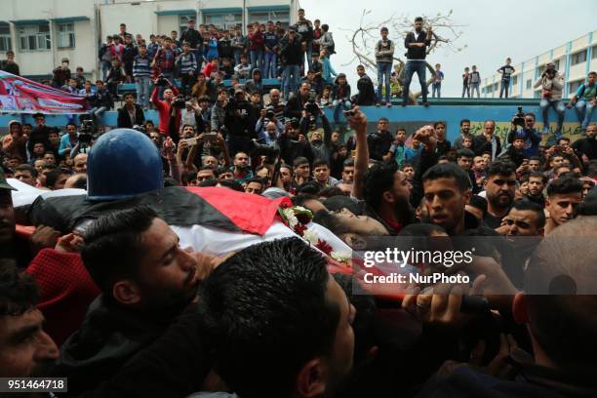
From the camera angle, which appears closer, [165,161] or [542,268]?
[542,268]

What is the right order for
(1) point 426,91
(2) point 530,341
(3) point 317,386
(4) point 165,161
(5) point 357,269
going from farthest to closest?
(1) point 426,91 → (4) point 165,161 → (5) point 357,269 → (2) point 530,341 → (3) point 317,386

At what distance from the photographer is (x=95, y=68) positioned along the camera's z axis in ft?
92.5

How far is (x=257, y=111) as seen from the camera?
9609mm

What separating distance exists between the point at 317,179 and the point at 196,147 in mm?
1564

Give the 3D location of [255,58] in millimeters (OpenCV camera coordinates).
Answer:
(-1158, -3761, 14086)

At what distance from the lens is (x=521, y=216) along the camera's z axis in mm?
3439

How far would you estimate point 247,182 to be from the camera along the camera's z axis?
222 inches

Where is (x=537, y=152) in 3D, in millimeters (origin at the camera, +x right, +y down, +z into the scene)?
(4306, -833, 9492)

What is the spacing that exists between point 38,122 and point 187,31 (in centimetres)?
556

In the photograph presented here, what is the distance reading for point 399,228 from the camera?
2852 mm

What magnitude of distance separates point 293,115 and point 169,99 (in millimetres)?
2449

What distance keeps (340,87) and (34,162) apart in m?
6.37

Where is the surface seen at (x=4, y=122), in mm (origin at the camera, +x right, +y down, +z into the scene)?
(-7896, -2056, 14172)

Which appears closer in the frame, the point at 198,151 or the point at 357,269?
the point at 357,269

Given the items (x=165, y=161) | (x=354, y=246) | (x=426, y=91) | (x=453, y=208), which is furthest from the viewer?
(x=426, y=91)

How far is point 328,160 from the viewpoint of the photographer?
870 centimetres

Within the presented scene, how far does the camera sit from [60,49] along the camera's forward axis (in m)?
28.8

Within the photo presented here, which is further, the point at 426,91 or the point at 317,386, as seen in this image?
the point at 426,91

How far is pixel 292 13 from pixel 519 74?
20.7m

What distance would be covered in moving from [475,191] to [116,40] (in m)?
12.1

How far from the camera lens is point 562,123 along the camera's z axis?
11.8 metres

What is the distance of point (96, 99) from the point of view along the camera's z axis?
13477 millimetres
